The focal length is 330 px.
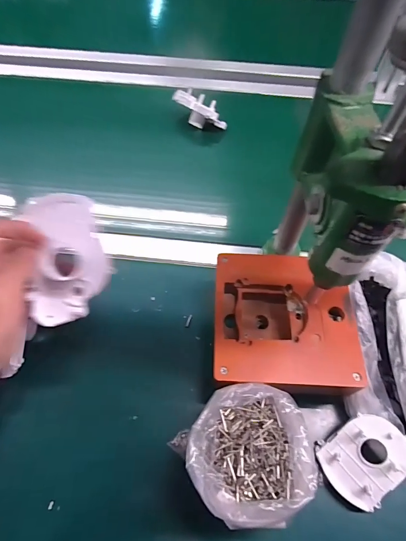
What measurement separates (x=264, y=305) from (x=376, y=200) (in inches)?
8.98

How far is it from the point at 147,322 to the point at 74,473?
17.6 centimetres

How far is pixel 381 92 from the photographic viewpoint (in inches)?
27.32

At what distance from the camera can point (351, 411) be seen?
1.169ft

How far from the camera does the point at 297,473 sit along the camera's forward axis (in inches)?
10.97

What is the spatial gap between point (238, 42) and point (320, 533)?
5.563 ft

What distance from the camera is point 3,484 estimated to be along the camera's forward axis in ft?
1.08

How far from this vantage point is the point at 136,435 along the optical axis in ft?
1.23

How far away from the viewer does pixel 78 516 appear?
1.080 feet

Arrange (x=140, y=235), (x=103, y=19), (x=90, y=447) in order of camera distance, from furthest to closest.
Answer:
(x=103, y=19) → (x=140, y=235) → (x=90, y=447)

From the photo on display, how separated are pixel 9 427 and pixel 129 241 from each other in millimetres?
261

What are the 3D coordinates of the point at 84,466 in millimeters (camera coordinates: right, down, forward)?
(-125, 207, 351)

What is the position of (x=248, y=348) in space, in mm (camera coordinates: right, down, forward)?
(47, 81, 347)

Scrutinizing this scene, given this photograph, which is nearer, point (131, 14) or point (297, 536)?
point (297, 536)

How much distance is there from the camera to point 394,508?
0.34 metres

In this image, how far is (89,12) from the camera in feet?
3.80

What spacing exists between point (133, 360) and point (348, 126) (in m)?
0.33

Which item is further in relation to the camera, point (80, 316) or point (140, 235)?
point (140, 235)

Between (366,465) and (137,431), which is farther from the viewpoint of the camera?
(137,431)

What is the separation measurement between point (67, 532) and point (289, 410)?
24.3cm

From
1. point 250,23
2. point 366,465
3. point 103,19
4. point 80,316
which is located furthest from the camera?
point 250,23

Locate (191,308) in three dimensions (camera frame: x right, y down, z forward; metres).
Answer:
(-0.016, 0.050, 0.444)

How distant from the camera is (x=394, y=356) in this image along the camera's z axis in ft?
1.24
